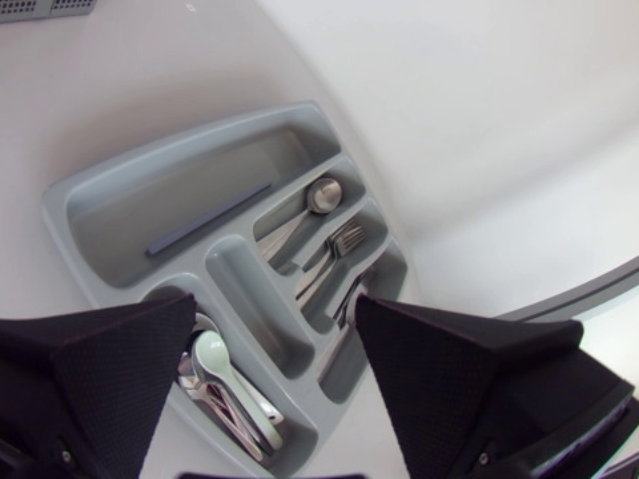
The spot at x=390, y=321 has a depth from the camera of 0.083 metres.
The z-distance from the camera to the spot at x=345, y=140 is 0.581 metres.
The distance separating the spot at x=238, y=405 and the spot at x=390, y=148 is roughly 0.597 metres.
